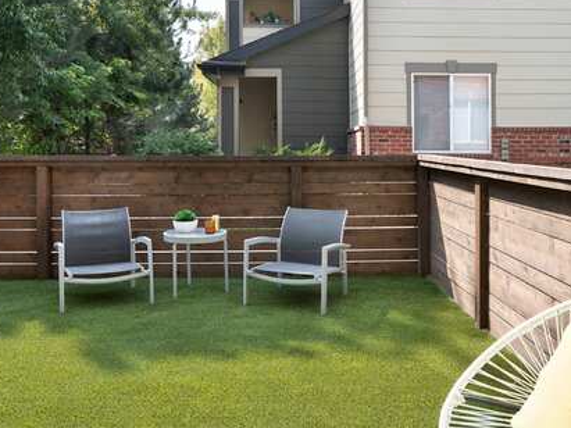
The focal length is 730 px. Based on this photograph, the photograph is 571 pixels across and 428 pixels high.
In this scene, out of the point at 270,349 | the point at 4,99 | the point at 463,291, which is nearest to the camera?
the point at 270,349

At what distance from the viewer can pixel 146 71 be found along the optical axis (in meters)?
18.3

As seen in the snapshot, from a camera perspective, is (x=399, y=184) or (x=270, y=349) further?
(x=399, y=184)

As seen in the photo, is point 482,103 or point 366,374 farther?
point 482,103

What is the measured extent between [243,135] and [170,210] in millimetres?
7098

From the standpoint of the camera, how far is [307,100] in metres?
11.1

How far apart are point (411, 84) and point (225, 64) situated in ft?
9.23

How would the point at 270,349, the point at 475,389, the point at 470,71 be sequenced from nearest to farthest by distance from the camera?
the point at 475,389, the point at 270,349, the point at 470,71

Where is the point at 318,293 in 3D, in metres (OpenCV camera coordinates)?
(0.31, 0.75, 6.81)

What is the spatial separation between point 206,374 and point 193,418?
0.77m

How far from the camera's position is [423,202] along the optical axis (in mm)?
7629

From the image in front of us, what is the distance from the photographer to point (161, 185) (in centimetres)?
757

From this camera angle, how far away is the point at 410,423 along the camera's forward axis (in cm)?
343

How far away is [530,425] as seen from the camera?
6.64 ft

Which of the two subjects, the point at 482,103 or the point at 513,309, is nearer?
the point at 513,309

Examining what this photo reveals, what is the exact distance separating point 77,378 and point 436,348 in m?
2.32

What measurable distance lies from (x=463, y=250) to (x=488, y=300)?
2.70 ft

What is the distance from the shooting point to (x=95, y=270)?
6138mm

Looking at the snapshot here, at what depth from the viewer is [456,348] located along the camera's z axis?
4.87 m

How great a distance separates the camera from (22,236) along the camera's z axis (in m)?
7.46

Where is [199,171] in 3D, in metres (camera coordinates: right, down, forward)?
(-0.90, -0.44, 7.57)

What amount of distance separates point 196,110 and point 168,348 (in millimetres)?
19468

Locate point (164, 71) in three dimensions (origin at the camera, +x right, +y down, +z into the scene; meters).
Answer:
(-3.18, -3.74, 18.97)
